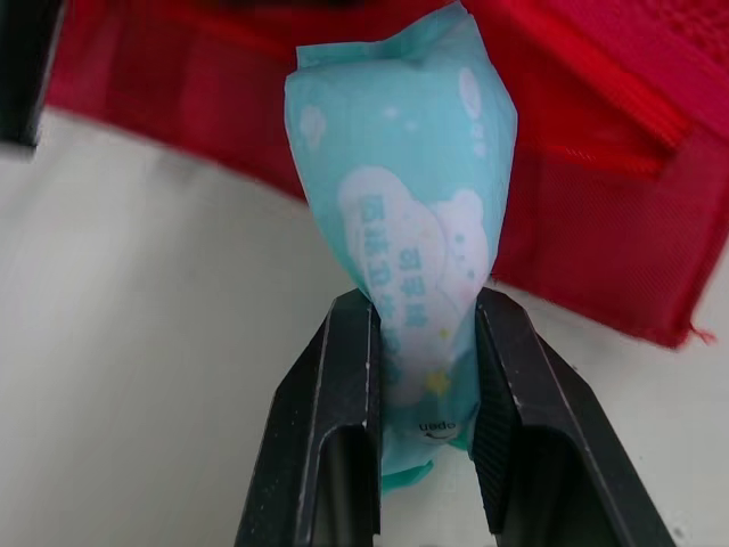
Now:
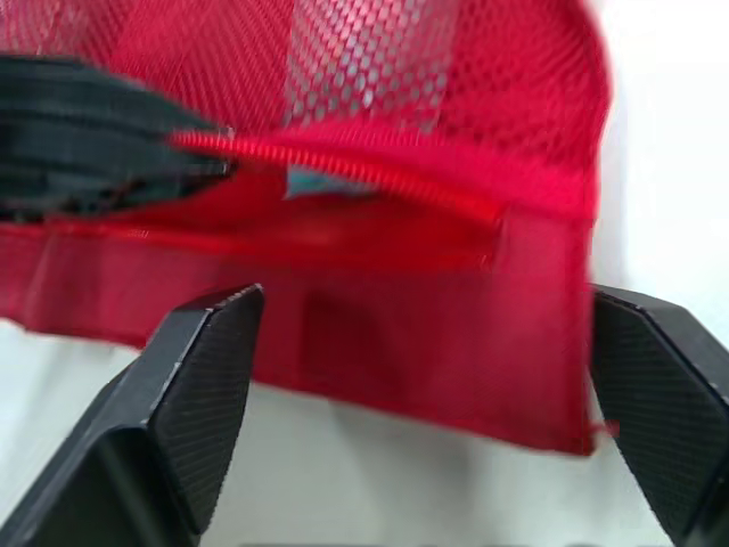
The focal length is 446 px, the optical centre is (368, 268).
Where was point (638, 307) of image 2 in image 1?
on the gripper
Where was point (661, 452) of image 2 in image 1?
on the gripper
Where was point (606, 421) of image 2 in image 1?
on the gripper
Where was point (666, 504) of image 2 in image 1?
on the gripper
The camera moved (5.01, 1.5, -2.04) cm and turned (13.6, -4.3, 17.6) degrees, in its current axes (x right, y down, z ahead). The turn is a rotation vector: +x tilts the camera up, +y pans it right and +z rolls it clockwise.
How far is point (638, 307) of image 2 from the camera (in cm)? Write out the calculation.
Match in image 1: it moves with the camera, so can't triangulate
Depth ≈ 7.4 cm
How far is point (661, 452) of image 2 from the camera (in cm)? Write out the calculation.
Match in image 1: it moves with the camera, so can't triangulate
Depth ≈ 6.9 cm
